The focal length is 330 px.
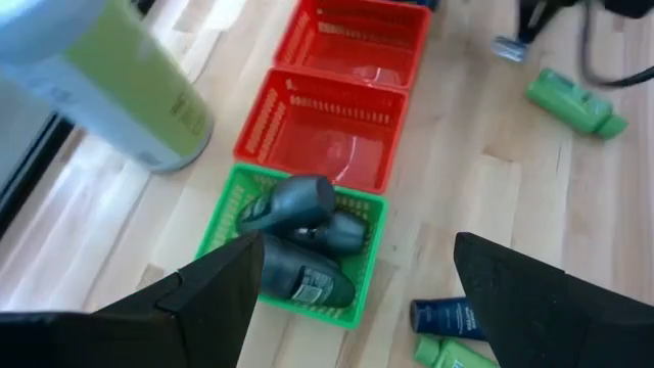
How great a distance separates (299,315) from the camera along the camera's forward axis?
32.0 centimetres

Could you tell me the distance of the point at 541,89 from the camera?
1.155 ft

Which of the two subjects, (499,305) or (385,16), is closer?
(499,305)

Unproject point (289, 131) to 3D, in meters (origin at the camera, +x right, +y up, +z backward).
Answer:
(-0.047, 0.065, -0.388)

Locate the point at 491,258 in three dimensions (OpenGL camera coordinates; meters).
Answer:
(0.042, -0.019, -0.086)

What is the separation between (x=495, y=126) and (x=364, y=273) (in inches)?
8.90

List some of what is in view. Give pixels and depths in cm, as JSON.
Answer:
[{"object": "green basket", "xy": [370, 221], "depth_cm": 31.1}, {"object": "red baskets", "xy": [337, 133], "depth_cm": 38.2}]

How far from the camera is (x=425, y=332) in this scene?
28.7 centimetres

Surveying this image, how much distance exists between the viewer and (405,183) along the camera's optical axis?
35.5 cm

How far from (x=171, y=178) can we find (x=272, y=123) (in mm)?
136

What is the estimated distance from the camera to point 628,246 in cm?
31.1

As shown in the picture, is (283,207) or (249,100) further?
(249,100)

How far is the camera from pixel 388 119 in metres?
0.364

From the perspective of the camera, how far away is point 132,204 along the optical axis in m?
0.377

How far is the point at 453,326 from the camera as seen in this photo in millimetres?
283

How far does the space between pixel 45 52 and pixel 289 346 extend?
0.298 m

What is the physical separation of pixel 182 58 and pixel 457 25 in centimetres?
36.5

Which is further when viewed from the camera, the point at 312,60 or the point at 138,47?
the point at 312,60
